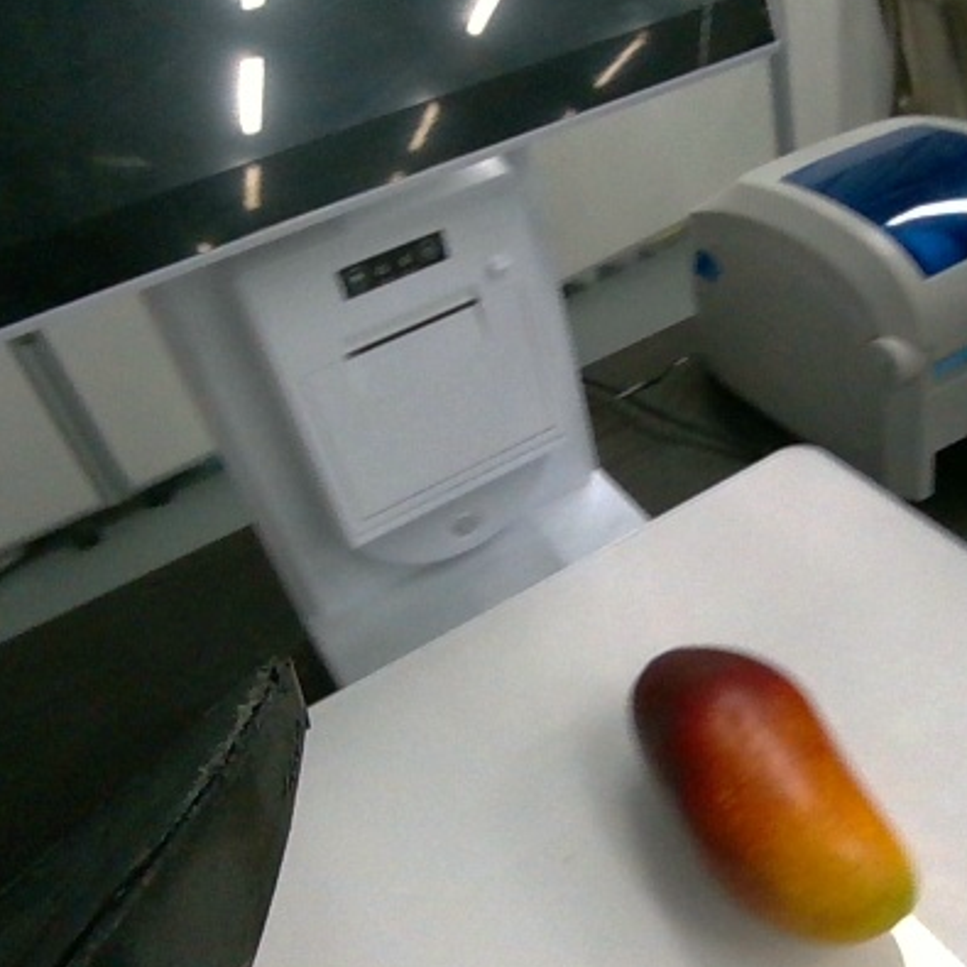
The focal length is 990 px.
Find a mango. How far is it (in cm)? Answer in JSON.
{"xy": [767, 794], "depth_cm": 31.1}
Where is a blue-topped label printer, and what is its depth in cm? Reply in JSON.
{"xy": [902, 285], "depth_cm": 53.4}
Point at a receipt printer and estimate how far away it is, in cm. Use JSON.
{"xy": [390, 368], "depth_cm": 43.2}
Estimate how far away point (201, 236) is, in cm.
34.6
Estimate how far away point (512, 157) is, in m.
0.44
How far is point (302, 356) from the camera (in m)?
0.41
